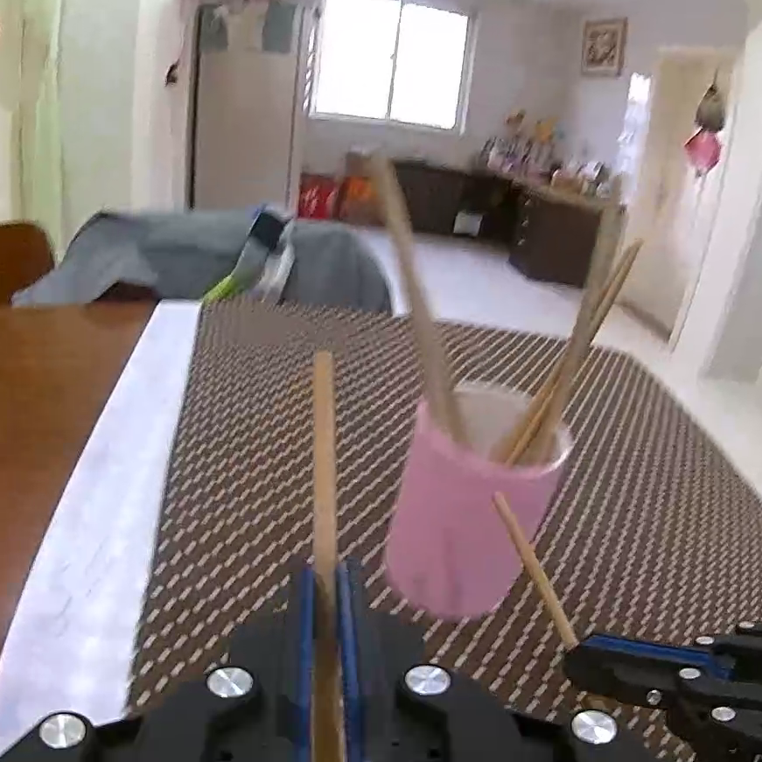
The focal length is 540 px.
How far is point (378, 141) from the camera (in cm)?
423.3
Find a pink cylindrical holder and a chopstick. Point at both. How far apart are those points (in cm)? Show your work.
Pink cylindrical holder: pixel (453, 559), depth ≈ 26.3 cm
Chopstick: pixel (438, 389), depth ≈ 26.7 cm
Gap across the image ≈ 8.6 cm
Depth gap = 26.7 - 26.3 = 0.4 cm
Total distance = √(gap across the image² + depth gap²) = √(8.6² + 0.4²) = 8.6 cm
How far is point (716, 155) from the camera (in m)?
2.40
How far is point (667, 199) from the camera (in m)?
2.98
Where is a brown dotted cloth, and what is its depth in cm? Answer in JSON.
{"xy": [657, 543], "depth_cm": 34.9}
